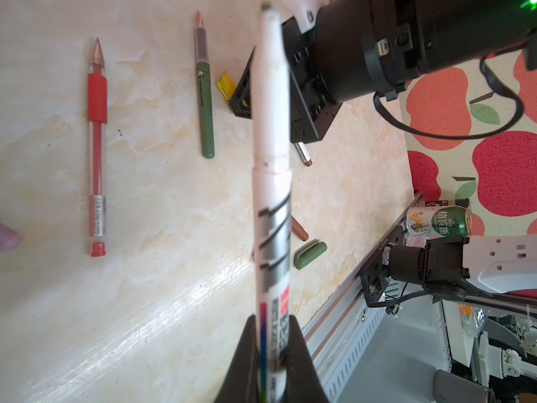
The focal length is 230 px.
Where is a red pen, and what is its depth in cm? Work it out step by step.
Location: (97, 83)
Edges: (96, 39), (98, 256)
Size in the image = sqrt((98 - 96)^2 + (256 - 39)^2) = 217 px
True size: about 14.0 cm
Distance = focal length * true size / size in the image = 230 * 14.0 / 217 = 14.8 cm
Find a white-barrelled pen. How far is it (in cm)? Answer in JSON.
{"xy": [274, 308], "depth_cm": 6.4}
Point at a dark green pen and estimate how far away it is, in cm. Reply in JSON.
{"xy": [204, 101], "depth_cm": 20.3}
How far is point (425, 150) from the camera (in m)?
0.616
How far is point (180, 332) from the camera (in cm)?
18.7
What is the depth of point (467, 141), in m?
0.550
